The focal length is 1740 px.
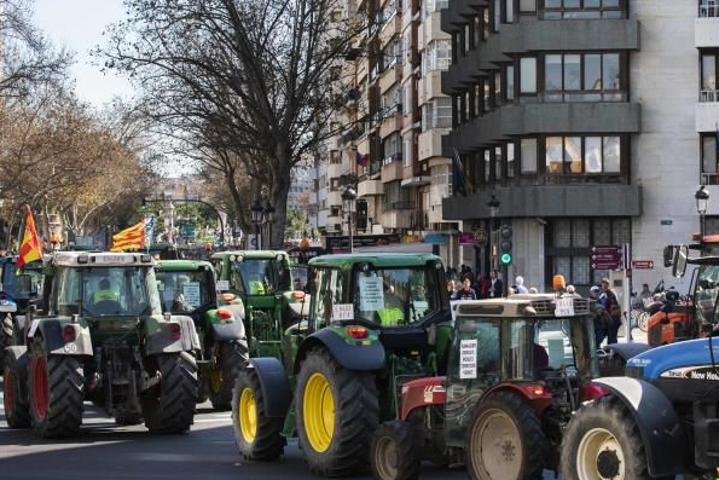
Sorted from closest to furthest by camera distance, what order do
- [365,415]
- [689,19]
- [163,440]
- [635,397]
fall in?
[635,397], [365,415], [163,440], [689,19]

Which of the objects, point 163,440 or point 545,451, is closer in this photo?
point 545,451

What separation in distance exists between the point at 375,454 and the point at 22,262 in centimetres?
2383

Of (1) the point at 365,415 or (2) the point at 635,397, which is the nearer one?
(2) the point at 635,397

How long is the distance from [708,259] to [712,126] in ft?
142

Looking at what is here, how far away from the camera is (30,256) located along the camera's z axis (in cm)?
4068

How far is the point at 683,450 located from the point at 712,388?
62 centimetres

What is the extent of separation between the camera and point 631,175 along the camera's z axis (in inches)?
2398

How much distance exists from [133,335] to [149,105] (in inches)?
1467

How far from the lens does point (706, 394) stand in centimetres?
1542

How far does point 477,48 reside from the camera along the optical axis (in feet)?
221

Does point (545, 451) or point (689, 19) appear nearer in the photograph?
point (545, 451)

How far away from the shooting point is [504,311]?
17538 millimetres

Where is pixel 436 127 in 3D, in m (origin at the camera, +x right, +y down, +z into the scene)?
(3.55, -5.17, 79.77)

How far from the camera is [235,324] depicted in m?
29.0

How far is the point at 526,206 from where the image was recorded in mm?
61214

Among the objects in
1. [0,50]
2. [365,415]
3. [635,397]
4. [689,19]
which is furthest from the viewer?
[0,50]

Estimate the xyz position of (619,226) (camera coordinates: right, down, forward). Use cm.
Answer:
(922, -47, 6140)

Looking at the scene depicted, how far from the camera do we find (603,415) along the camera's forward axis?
50.6 feet

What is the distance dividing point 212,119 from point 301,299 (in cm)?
3657

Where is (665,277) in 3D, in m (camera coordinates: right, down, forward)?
(10.84, 1.33, 61.25)

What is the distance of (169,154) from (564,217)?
16395 mm

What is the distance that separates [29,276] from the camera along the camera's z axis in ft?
127
